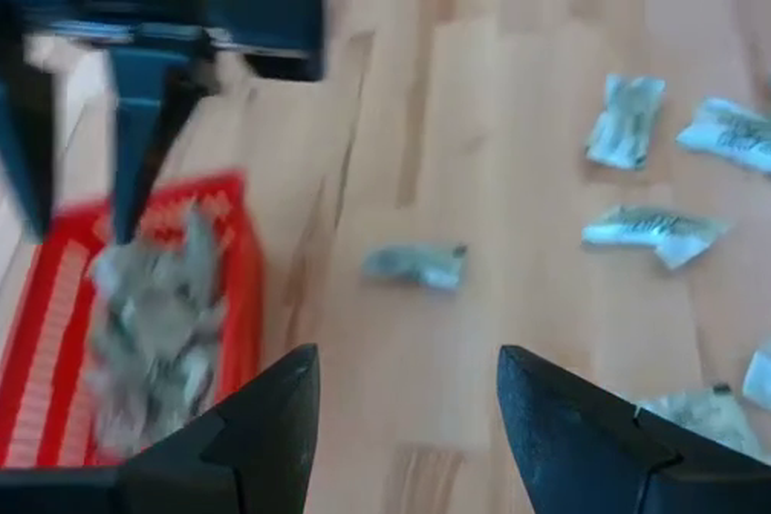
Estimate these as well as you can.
The physical width of the crinkly wrapper located at column 617, row 146 comes out to 2.7 centimetres.
The real-world distance between the crinkly wrapper located at column 617, row 146 and the red latticed basket located at column 35, row 430 is approximately 31.7 centimetres.
Seen from the camera, the red latticed basket lies at a depth of 22.5 centimetres.
